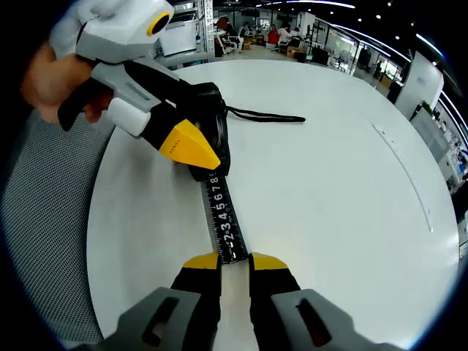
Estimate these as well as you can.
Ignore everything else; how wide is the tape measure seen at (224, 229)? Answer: 2.5 centimetres.
